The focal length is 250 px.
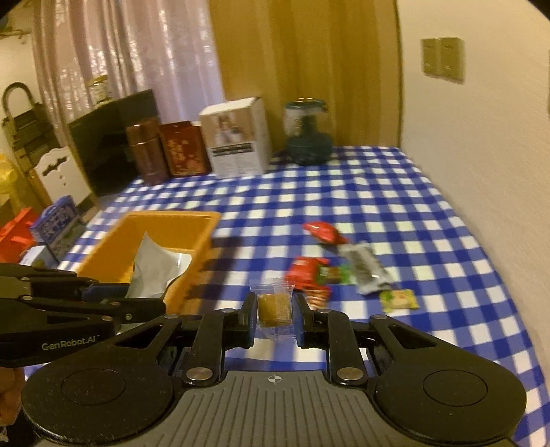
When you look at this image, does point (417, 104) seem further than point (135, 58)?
No

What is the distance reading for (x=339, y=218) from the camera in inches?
17.74

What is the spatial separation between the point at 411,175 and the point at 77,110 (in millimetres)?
2218

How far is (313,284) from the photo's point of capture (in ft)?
1.050

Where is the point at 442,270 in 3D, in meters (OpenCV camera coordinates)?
(0.246, 0.048, 0.315)

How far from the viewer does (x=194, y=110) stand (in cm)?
146.7

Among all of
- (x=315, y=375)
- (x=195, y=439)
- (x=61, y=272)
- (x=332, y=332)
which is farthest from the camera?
(x=61, y=272)

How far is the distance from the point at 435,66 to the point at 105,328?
0.649 meters

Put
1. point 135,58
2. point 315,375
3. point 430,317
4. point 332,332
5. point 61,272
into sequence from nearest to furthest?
point 315,375 < point 332,332 < point 61,272 < point 430,317 < point 135,58

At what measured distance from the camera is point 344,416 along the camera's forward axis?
4.3 centimetres

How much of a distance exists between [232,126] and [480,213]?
1.808 ft

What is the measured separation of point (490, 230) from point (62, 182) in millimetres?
1829

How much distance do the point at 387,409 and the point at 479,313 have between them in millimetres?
323

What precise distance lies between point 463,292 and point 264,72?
2.216ft

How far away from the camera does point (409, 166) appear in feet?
1.904

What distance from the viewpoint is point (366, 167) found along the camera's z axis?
59.0 centimetres

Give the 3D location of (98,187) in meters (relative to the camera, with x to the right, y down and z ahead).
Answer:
(-0.779, -0.225, 0.939)

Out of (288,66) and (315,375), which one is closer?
(315,375)

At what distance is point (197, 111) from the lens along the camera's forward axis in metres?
1.474

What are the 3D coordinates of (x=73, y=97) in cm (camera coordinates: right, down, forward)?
(-155.6, -109.5, 131.2)

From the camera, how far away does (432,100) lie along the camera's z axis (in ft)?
1.414

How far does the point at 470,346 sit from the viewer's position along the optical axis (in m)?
0.215

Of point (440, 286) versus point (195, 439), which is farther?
point (440, 286)
